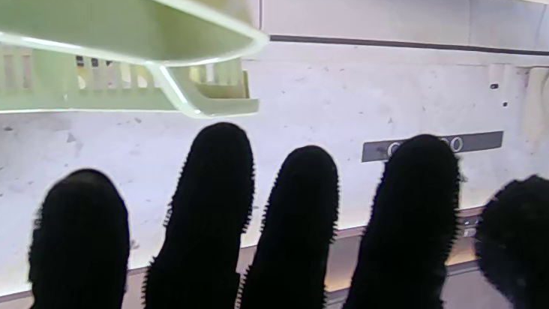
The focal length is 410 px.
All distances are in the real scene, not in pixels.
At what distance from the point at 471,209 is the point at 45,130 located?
2.809 ft

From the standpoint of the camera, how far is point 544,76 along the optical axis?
3.297 feet

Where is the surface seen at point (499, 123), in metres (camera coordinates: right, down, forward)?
(0.492, -0.065, 0.947)

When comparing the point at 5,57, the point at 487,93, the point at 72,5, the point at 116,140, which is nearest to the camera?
the point at 72,5

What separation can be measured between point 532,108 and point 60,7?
1074mm

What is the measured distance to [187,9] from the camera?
136mm

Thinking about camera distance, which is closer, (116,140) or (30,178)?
(30,178)

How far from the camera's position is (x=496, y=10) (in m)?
0.887

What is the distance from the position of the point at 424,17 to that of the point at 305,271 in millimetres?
790

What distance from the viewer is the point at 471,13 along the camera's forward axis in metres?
0.852

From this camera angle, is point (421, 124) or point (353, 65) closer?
point (353, 65)

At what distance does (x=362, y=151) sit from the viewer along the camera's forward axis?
747 millimetres

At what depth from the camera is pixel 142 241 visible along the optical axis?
1.862 ft

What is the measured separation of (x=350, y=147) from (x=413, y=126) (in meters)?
0.155

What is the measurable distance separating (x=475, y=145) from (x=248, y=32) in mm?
852

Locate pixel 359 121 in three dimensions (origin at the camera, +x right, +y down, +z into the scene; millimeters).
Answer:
(146, -56, 736)

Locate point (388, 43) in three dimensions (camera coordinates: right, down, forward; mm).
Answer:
(194, -190, 746)

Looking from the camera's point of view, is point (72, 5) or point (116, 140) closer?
point (72, 5)

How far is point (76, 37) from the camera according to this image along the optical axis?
0.572ft

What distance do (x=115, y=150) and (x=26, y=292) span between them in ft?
0.707

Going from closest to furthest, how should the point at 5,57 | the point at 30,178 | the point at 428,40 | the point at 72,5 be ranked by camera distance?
the point at 72,5 → the point at 5,57 → the point at 30,178 → the point at 428,40

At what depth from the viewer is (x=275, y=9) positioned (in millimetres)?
620

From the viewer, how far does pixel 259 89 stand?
24.50 inches
